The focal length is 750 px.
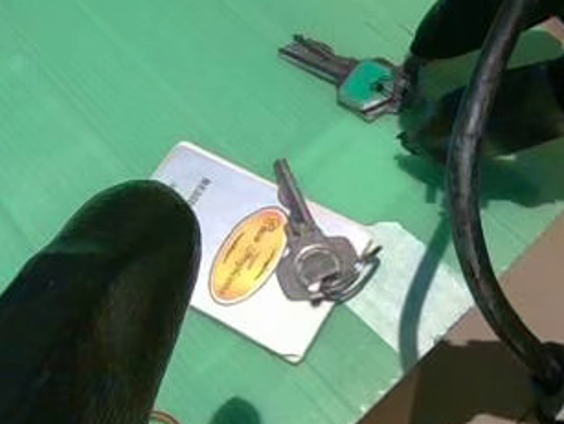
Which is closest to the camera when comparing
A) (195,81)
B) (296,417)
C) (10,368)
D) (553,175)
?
(10,368)

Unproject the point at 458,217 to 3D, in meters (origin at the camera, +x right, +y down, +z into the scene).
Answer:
(0.033, 0.001, 0.138)

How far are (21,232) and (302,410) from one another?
0.117 m

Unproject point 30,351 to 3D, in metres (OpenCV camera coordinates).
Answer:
(-0.021, 0.012, 0.067)

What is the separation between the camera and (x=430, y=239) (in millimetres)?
255

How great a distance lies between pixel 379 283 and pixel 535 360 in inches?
4.43

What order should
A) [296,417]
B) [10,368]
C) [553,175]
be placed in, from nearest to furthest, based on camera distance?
[10,368] < [296,417] < [553,175]

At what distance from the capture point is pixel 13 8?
1.057 feet

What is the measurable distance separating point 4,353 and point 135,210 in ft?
0.087

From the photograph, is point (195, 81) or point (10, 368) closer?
point (10, 368)

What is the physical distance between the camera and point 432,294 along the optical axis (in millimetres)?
246

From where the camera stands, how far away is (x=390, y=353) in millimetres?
240

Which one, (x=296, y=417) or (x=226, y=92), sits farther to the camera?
(x=226, y=92)

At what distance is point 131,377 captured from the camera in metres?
0.084

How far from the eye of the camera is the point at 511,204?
25.9 centimetres

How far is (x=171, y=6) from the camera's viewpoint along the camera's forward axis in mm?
314

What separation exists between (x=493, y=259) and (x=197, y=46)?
0.144m

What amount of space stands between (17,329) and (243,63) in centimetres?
23.8

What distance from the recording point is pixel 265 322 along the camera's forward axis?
0.804 feet

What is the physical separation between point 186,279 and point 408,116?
19.1cm

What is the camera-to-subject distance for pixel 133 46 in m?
0.306

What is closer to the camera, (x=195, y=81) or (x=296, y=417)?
(x=296, y=417)

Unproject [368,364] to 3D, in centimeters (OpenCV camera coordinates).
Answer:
(2.8, 4.8, 23.9)
